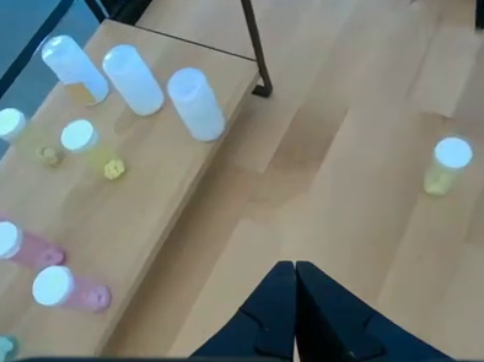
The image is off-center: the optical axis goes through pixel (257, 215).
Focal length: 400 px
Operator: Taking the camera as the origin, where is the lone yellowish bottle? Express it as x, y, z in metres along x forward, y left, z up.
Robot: [0.298, -0.144, 0.038]
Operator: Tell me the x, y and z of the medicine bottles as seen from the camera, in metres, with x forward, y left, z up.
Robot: [0.340, 0.103, 0.114]
